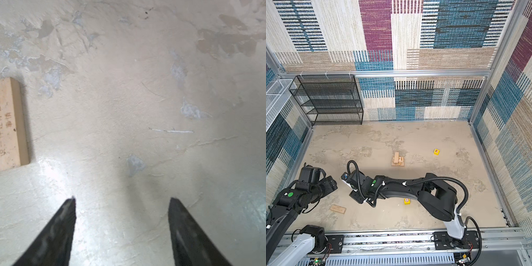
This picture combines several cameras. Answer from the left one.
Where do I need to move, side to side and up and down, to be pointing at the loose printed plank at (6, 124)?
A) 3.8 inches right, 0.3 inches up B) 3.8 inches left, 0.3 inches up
B)
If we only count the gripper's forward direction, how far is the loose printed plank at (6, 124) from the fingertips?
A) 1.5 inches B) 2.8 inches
B)
